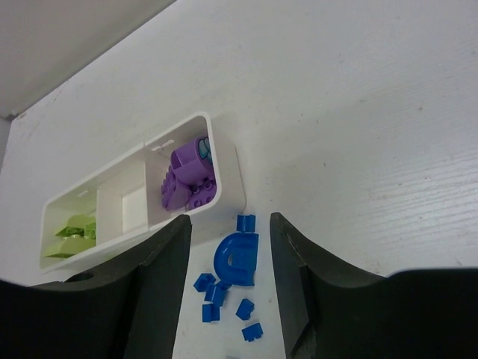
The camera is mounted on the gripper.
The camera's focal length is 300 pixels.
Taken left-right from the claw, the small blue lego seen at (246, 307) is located 11 mm to the right.
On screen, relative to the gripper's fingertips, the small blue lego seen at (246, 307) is lower.
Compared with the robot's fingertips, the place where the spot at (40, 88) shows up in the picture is higher.
